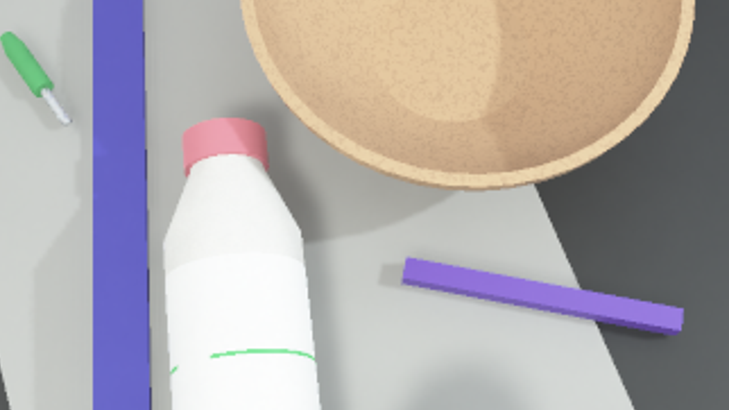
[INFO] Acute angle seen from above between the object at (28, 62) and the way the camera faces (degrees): 41
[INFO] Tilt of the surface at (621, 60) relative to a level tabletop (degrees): 49
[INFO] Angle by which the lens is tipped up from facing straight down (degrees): 21
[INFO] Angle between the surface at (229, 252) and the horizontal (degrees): 1
